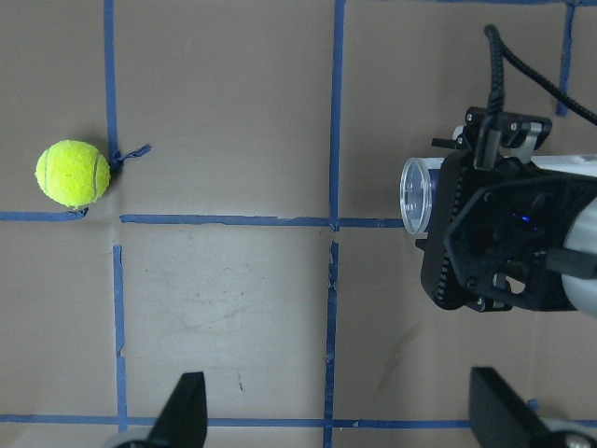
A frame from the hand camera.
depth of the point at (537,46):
46 cm
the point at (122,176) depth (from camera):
47 cm
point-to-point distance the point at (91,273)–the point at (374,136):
35 cm
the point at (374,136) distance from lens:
47 cm
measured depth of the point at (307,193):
48 cm
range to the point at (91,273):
48 cm
